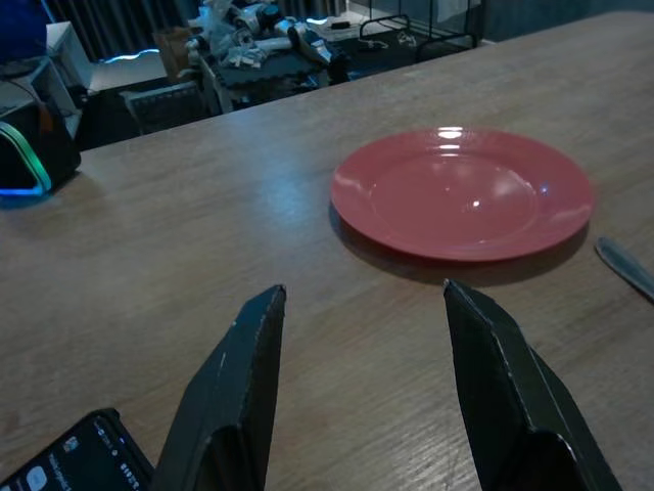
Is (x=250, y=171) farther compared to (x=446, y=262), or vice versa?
(x=250, y=171)

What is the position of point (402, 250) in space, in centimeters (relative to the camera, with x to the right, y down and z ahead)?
(4.7, 0.6, 28.1)

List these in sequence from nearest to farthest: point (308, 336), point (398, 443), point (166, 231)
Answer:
point (398, 443) → point (308, 336) → point (166, 231)

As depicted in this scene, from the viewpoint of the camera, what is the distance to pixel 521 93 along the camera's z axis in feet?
1.67

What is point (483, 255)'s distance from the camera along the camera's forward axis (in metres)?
0.27

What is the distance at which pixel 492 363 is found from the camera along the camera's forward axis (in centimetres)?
8.0

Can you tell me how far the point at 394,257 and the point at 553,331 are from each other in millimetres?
108

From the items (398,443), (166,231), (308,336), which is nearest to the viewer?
(398,443)

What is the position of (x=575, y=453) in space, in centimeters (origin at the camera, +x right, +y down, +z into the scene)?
(3.6, 3.1, 6.1)

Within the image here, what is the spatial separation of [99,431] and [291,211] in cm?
20.6

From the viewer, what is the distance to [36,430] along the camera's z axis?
0.21 meters

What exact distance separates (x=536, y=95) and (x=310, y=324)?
41.8 cm

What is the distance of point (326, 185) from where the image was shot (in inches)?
15.01

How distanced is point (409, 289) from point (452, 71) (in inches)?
18.01

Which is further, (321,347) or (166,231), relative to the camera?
(166,231)

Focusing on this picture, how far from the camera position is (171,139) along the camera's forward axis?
0.51 metres

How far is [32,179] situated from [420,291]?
0.39 metres

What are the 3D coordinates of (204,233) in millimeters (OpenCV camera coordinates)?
(-103, -6, 343)

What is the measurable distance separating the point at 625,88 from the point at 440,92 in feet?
0.67

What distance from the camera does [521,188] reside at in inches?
13.36

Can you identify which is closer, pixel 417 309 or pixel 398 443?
pixel 398 443

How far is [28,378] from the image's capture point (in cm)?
24.1

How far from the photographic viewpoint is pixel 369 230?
301mm
